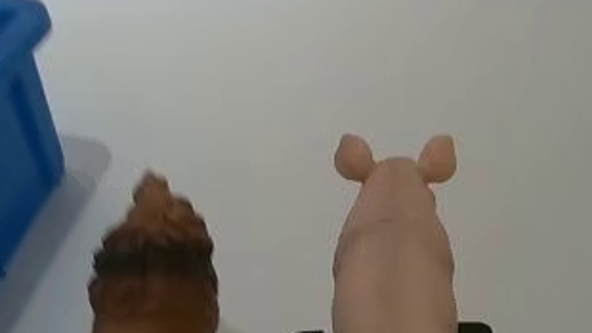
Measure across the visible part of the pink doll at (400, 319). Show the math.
Actual size: about 2.7 cm
Edges: (333, 318), (457, 320)
Size in the image = sqrt((457 - 333)^2 + (320 - 318)^2) = 124 px
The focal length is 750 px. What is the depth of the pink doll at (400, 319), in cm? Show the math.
Distance from the camera = focal length * actual size / size in the image = 750 * 2.7 / 124 = 16.3 cm
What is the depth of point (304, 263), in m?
0.275
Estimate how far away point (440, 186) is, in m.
0.306
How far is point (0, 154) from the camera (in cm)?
25.6
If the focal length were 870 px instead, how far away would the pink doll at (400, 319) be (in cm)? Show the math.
Distance from the camera = focal length * actual size / size in the image = 870 * 2.7 / 124 = 18.9 cm
